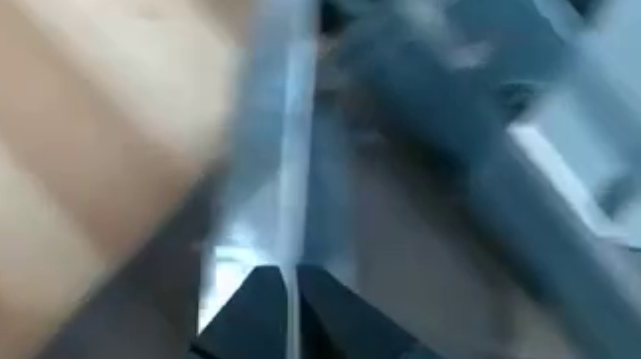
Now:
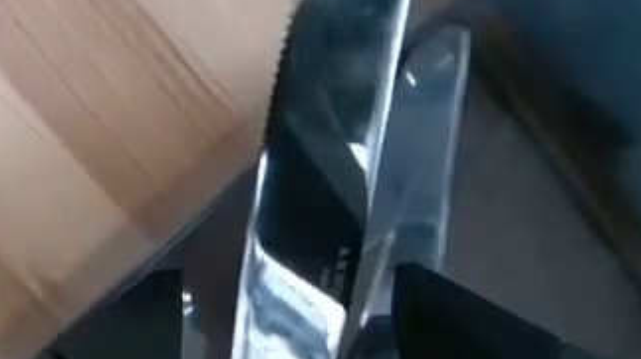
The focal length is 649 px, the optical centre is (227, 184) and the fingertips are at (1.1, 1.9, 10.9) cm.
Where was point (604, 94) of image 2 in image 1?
[441, 135]
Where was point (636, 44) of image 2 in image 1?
[453, 95]
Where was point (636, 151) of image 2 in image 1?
[468, 180]
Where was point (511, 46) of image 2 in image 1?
[369, 108]
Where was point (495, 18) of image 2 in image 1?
[355, 81]
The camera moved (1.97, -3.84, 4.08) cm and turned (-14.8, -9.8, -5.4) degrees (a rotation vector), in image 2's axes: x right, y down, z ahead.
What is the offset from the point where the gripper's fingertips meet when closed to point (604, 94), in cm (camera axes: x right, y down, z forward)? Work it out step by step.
In image 1: (441, 135)
Lens distortion: small
Corrected for the turn = (441, 135) rotated by (14.8, 9.8, 5.4) degrees = (602, -23)
Disparity in y = -23 − 94 = -117 px
Pixels from centre = -23 − 184 = -207 px
Depth = (focal length × move down − pixels from centre × move ahead) / disparity = (649 × (-3.84) − (-207) × 4.08) / (-117) = (-2492.16 − (-844.56)) / (-117) = -1647.6 / (-117) = 14.1 cm
Right of the camera = (x − centre x) × depth / focal length = (604 − 227) × 14.1 / 649 = 8.2 cm
Down from the camera = (y − centre y) × depth / focal length = (94 − 184) × 14.1 / 649 = -2.0 cm
From the fingertips = (right, down, depth) − fingertips = (8.2, -2.0, 14.1) − (1.1, 1.9, 10.9) = (7.1, -3.9, 3.2) cm
If I closed now, would that point be between the fingertips? no
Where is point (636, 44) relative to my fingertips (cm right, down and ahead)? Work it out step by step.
In image 1: (453, 95)
Lens distortion: small
Corrected for the turn = (453, 95) rotated by (14.8, 9.8, 5.4) degrees = (627, -70)
Disparity in y = -70 − 44 = -114 px
Pixels from centre = -70 − 184 = -254 px
Depth = (focal length × move down − pixels from centre × move ahead) / disparity = (649 × (-3.84) − (-254) × 4.08) / (-114) = (-2492.16 − (-1036.32)) / (-114) = -1455.84 / (-114) = 12.8 cm
Right of the camera = (x − centre x) × depth / focal length = (636 − 227) × 12.8 / 649 = 8.1 cm
Down from the camera = (y − centre y) × depth / focal length = (44 − 184) × 12.8 / 649 = -2.8 cm
From the fingertips = (right, down, depth) − fingertips = (8.1, -2.8, 12.8) − (1.1, 1.9, 10.9) = (7.0, -4.7, 1.9) cm
If I closed now, would that point be between the fingertips? no
